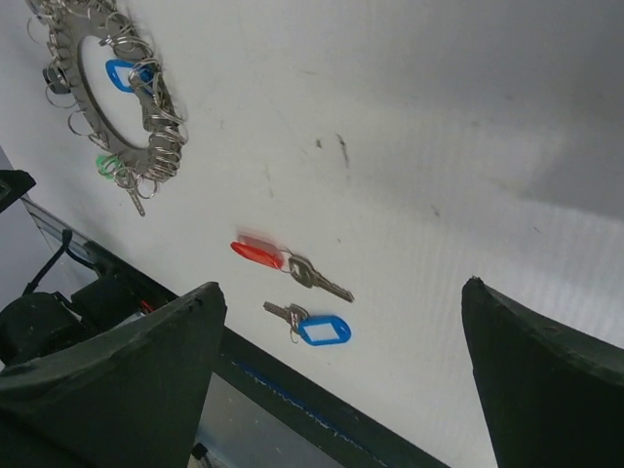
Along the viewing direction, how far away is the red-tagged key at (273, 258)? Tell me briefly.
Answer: The z-distance from the camera to the red-tagged key at (273, 258) is 30.5 centimeters.
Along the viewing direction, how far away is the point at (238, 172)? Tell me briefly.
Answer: The z-distance from the camera to the point at (238, 172) is 28.5 centimeters.
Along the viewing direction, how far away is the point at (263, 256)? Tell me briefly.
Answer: The z-distance from the camera to the point at (263, 256) is 31.1 centimeters.
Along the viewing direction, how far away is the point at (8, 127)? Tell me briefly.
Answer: The z-distance from the camera to the point at (8, 127) is 56.1 centimeters.
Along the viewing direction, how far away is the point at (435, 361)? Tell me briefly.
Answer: The z-distance from the camera to the point at (435, 361) is 25.4 centimeters.
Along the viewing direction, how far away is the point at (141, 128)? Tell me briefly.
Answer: The z-distance from the camera to the point at (141, 128) is 33.9 centimeters.
